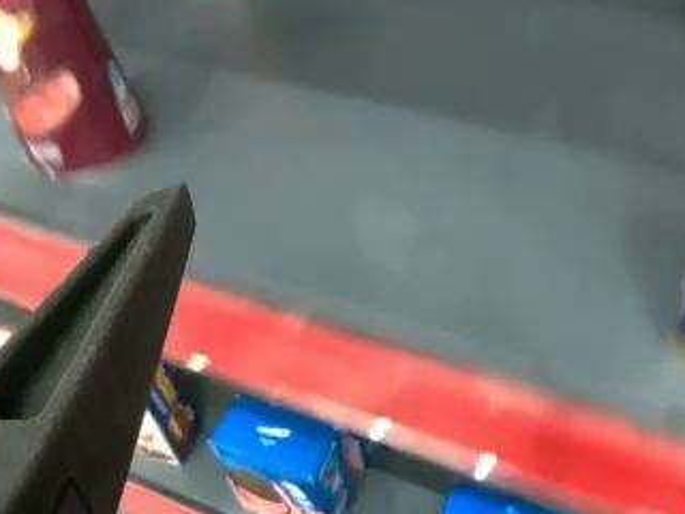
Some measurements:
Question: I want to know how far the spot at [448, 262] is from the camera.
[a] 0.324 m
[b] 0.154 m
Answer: [a]

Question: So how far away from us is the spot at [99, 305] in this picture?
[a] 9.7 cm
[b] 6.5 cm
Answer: [a]

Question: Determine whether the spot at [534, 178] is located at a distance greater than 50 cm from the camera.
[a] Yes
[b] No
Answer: [b]

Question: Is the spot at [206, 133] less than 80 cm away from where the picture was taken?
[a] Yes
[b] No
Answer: [a]

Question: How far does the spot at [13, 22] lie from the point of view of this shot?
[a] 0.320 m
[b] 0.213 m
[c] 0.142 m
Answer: [a]

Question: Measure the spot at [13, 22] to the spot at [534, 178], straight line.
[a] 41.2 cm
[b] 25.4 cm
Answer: [b]

